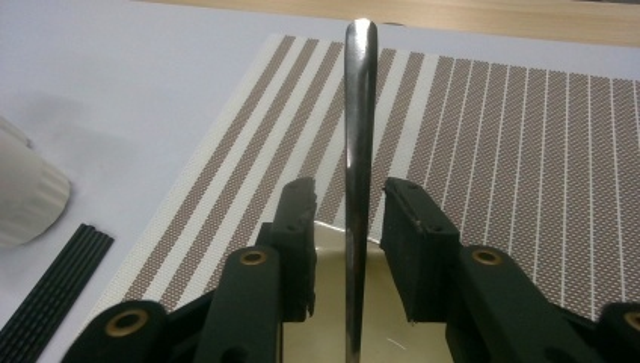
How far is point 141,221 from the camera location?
0.715ft

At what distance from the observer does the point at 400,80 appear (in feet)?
0.821

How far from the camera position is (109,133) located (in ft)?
0.866

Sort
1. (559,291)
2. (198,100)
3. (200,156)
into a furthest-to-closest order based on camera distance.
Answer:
(198,100)
(200,156)
(559,291)

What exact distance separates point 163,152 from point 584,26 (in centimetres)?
36.4

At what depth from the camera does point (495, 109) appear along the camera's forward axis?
0.737 feet

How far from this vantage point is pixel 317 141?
231mm

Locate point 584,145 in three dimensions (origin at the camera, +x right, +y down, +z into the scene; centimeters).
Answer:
(16.5, -2.2, 20.2)

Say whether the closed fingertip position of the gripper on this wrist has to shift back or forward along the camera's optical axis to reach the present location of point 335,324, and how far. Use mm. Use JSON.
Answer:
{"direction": "forward", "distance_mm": 28}

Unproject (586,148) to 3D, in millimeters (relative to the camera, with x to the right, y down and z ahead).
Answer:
(165, -20, 201)

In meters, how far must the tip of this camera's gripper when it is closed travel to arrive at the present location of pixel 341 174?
0.104

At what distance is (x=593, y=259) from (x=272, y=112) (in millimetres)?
217

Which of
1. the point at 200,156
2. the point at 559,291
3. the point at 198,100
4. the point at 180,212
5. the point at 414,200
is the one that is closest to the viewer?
the point at 414,200

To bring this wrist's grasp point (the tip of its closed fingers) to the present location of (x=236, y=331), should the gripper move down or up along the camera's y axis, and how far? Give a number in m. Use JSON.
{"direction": "down", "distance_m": 0.017}

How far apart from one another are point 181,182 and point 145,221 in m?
0.035

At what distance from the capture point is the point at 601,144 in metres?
0.201

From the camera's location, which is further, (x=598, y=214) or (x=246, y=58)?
(x=246, y=58)

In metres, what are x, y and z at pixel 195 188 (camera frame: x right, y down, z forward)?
(-0.085, 0.005, 0.225)

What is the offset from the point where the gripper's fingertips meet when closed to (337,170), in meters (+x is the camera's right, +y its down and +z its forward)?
(0.003, -0.014, 0.105)

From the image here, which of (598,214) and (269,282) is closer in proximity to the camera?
(269,282)

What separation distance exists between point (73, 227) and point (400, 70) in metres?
0.263

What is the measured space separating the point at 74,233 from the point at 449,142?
0.836ft

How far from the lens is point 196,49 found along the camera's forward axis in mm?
306

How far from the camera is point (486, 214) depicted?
0.618 feet

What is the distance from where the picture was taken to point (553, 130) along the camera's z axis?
0.690 ft

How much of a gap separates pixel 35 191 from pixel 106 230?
4.7 centimetres

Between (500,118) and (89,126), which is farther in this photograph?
(89,126)
